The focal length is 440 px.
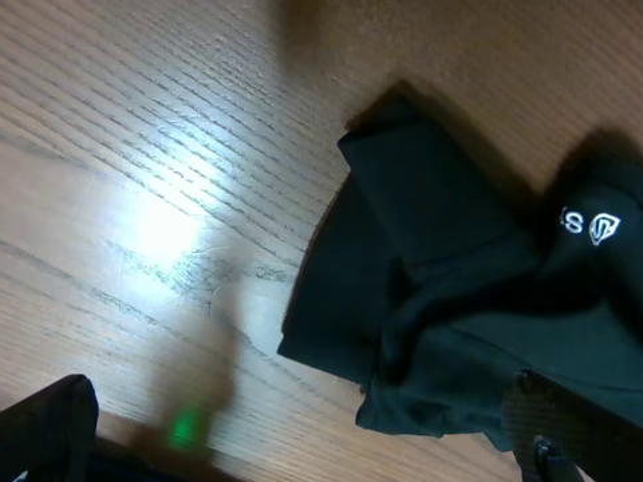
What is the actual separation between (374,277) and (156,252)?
11.8 cm

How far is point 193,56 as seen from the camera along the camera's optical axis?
0.601 feet

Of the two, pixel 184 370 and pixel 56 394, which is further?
pixel 184 370

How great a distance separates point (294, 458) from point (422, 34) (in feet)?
0.94

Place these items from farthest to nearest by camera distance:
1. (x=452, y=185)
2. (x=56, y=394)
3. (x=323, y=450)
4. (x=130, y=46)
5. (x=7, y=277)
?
(x=323, y=450) → (x=7, y=277) → (x=452, y=185) → (x=130, y=46) → (x=56, y=394)

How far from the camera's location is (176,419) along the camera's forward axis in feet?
0.95

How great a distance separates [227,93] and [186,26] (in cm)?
3.1

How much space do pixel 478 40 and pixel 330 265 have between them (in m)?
0.13

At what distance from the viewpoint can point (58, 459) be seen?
0.261 ft

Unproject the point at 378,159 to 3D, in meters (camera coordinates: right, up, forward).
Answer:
(0.026, 0.037, 0.203)

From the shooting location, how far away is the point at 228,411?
28.9 cm

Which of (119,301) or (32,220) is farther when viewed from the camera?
(119,301)

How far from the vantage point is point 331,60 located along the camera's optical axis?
188 millimetres

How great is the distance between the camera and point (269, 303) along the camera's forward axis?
24.7 cm

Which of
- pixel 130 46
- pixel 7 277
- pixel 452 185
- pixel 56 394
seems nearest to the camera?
pixel 56 394

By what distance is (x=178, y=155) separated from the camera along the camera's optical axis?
0.667 ft

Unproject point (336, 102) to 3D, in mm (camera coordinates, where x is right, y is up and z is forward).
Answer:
(7, 62, 196)

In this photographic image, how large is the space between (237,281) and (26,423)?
0.559 ft

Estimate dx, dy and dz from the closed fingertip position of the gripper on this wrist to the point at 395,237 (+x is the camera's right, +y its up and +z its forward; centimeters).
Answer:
(4.2, 3.6, 12.4)

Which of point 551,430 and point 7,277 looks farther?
point 7,277

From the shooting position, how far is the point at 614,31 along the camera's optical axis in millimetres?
188

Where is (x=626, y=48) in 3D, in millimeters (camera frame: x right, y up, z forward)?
(131, 83, 192)

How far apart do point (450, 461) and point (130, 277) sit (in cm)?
26.3

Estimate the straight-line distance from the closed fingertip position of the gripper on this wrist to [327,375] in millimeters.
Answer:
189

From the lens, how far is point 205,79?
0.19 m

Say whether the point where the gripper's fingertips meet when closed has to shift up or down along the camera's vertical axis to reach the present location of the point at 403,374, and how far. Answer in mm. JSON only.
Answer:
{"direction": "down", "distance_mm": 44}

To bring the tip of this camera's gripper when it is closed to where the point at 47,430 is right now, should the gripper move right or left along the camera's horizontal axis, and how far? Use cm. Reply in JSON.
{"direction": "left", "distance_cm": 4.3}
